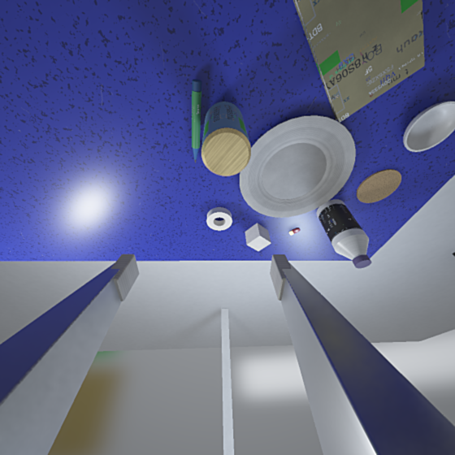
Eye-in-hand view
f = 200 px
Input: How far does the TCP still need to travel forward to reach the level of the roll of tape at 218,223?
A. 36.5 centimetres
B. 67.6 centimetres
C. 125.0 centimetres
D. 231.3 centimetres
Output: A
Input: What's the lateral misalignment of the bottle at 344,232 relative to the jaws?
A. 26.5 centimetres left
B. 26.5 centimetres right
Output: B
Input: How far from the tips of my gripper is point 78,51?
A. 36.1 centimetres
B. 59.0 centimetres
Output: A
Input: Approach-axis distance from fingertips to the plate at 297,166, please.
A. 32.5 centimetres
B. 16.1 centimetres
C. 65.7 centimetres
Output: A
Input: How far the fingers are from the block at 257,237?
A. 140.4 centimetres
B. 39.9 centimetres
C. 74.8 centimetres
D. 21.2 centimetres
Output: B
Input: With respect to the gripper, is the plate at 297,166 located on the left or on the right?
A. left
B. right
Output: B
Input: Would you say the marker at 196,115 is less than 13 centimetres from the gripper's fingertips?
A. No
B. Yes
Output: A
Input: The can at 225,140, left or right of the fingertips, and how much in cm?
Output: 1.4 centimetres right.
